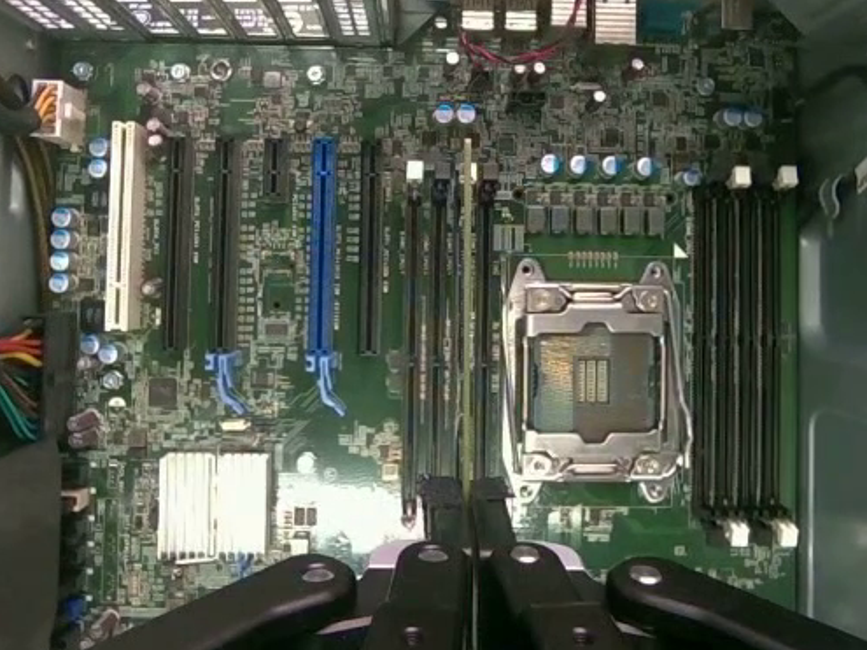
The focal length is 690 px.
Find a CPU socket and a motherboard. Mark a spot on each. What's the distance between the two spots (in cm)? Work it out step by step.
CPU socket: at (594, 409), depth: about 29.3 cm
Motherboard: at (356, 274), depth: about 29.5 cm
Difference in the image plane: about 11.7 cm
Depth difference = 29.5 - 29.3 = 0.2 cm
Straight-line distance = sqrt(difference in the image plane^2 + depth difference^2) = sqrt(11.7^2 + 0.2^2) = 11.7 cm
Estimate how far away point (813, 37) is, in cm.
25.8
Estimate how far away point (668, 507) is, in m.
0.295
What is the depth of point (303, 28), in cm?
28.3
